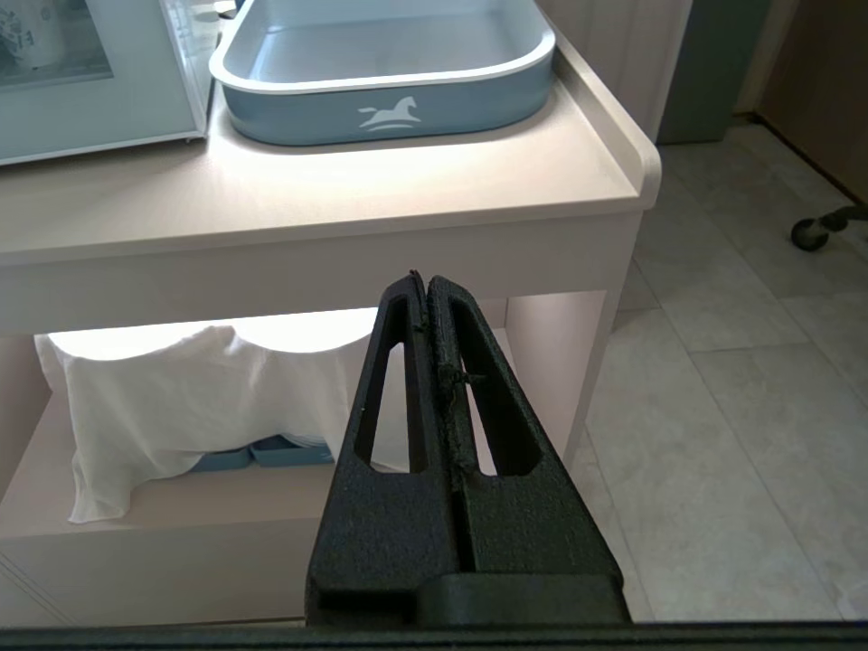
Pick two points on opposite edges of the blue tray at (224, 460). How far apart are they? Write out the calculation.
Physical span ≈ 8.3 cm
Endpoints: (194, 465), (251, 456)
Span in the image = √((251 - 194)² + (465 - 456)²) = 58 px
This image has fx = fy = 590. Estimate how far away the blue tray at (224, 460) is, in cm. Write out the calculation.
Depth = focal length × physical span / span in the image = 590 × 8.3 / 58 = 84.4 cm
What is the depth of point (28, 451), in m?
0.941
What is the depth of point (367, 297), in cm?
53.5
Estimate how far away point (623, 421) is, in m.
1.345
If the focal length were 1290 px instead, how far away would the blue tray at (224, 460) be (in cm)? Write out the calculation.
Depth = focal length × physical span / span in the image = 1290 × 8.3 / 58 = 184.6 cm
